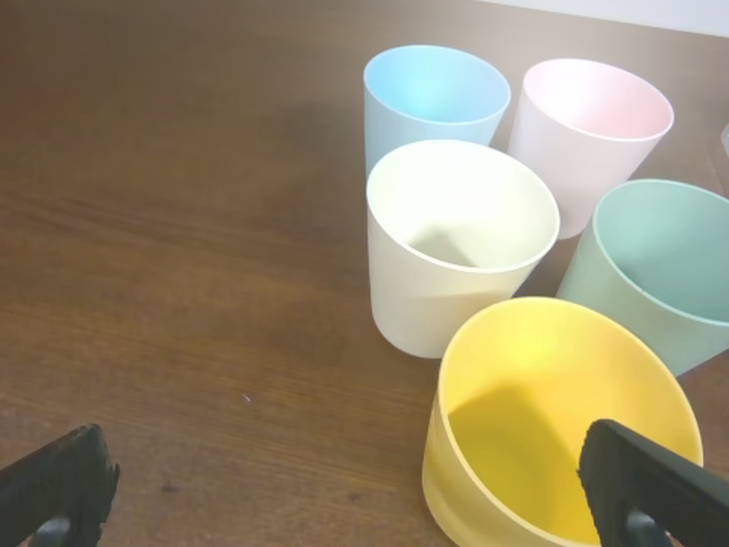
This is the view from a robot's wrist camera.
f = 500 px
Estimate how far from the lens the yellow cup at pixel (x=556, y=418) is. The depth is 197 mm.
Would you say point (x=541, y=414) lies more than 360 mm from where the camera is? no
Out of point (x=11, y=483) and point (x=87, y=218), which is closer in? It looks like point (x=11, y=483) is nearer.
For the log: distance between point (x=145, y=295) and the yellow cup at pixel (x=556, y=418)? 208 mm
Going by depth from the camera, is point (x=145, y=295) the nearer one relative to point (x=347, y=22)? yes
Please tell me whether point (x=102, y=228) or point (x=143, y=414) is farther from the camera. Point (x=102, y=228), it's more distant.
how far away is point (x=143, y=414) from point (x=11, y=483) Just about 162 mm.
